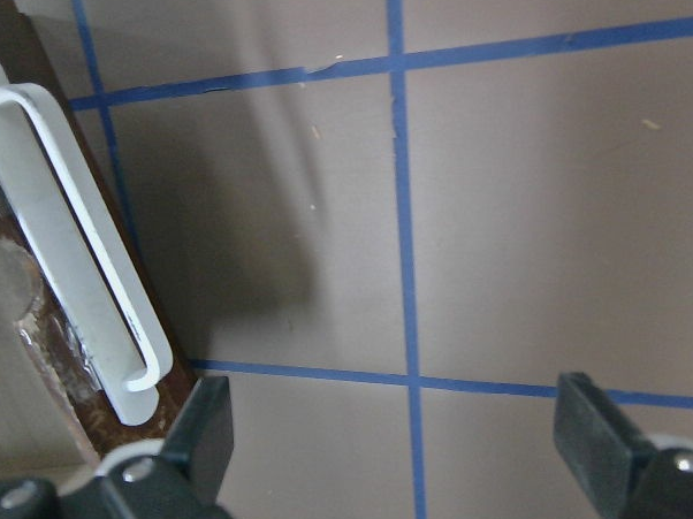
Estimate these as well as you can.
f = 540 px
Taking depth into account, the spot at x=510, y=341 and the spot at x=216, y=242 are 236 mm apart.
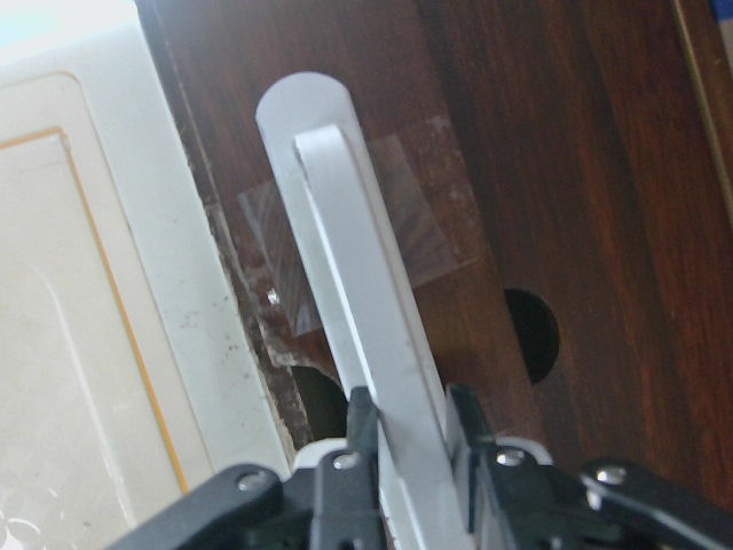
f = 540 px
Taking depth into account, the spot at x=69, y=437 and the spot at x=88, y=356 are 30 mm apart.
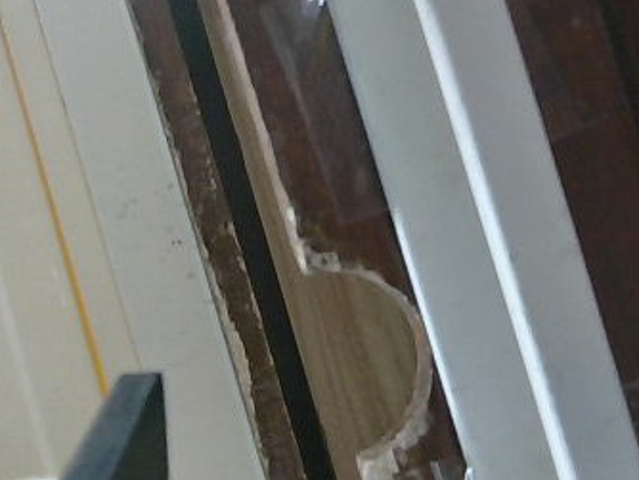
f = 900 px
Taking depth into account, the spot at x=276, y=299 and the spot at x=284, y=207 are 102 mm apart.
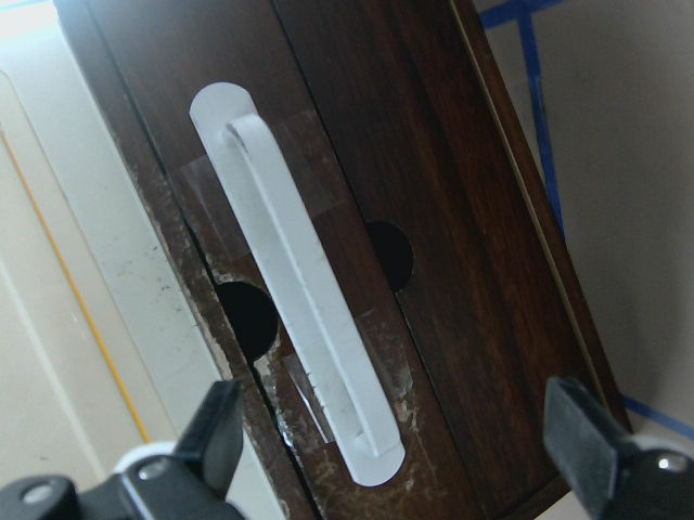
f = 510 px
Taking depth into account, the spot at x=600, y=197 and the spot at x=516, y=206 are 43 mm apart.
